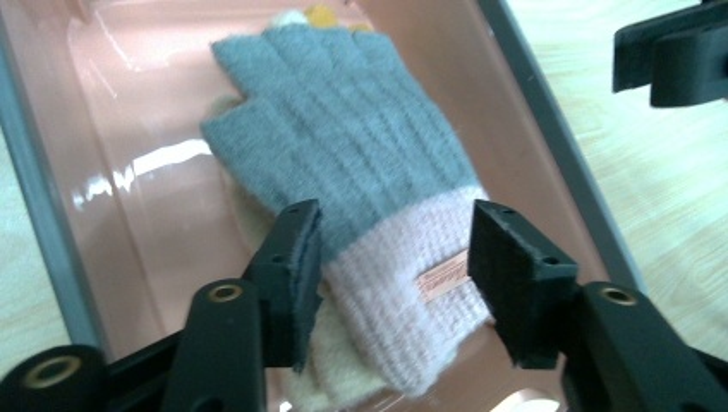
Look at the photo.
**What is the depth value of pixel (282, 308) (inches)? A rough figure will do. Return JSON.**
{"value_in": 3}

**Locate the pink bin with one point. Return JSON.**
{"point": [110, 198]}

**closest to cam between pixel (225, 375) and pixel (598, 232)? Return JSON.**
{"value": "pixel (225, 375)"}

